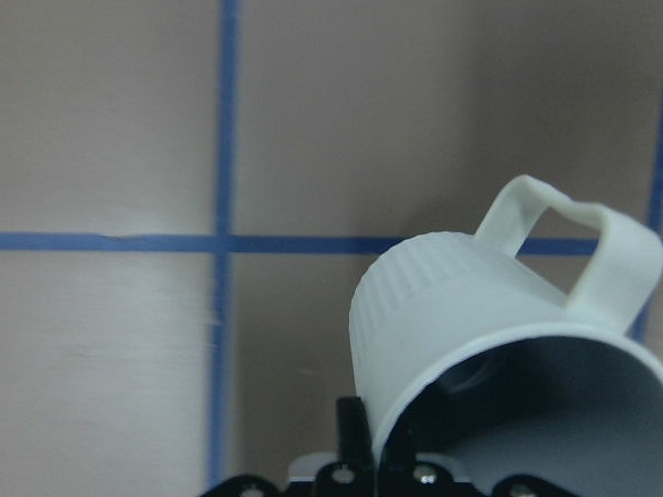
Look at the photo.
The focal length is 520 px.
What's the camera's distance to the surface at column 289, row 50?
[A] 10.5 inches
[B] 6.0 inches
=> A
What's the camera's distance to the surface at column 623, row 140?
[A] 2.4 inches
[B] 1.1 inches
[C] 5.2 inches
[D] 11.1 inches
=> D
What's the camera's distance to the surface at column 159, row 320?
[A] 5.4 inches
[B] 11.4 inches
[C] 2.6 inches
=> B
